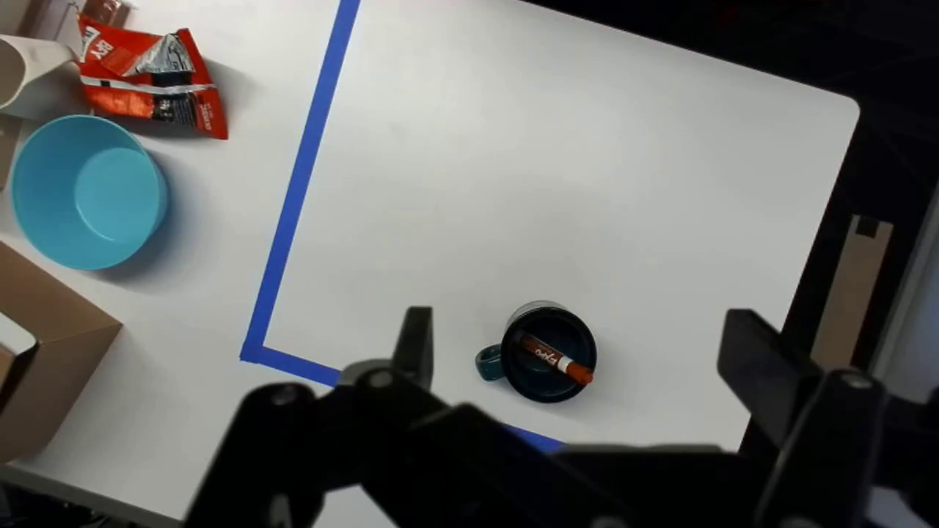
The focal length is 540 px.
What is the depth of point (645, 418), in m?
0.670
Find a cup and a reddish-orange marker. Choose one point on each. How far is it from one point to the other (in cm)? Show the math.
Cup: at (40, 79), depth ≈ 58.6 cm
Reddish-orange marker: at (578, 372), depth ≈ 56.3 cm
Offset in the image plane ≈ 66.0 cm
Depth offset = 58.6 - 56.3 = 2.3 cm
Straight-line distance = √(offset in the image plane² + depth offset²) = √(66.0² + 2.3²) = 66.0 cm
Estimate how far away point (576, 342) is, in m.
0.594
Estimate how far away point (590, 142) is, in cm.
64.4
